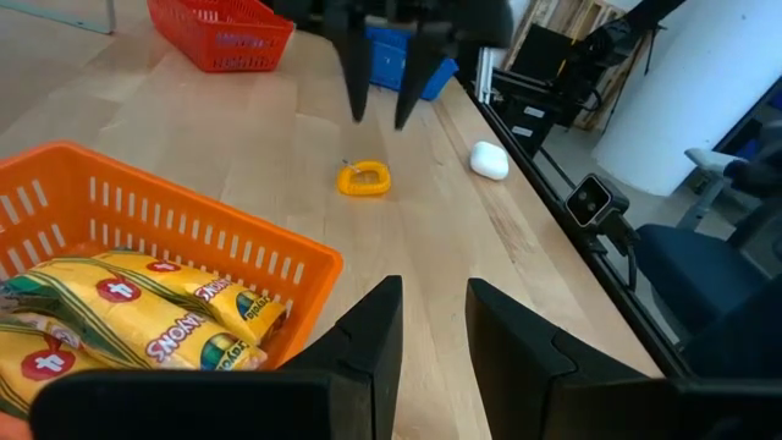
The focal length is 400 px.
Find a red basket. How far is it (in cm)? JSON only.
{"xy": [229, 32], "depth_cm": 45.6}
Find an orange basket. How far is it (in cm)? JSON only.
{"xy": [86, 205], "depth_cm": 22.7}
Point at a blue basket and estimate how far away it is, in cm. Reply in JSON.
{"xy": [389, 75], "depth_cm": 60.5}
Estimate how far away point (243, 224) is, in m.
0.21
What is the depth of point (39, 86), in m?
0.34
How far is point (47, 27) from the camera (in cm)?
43.3
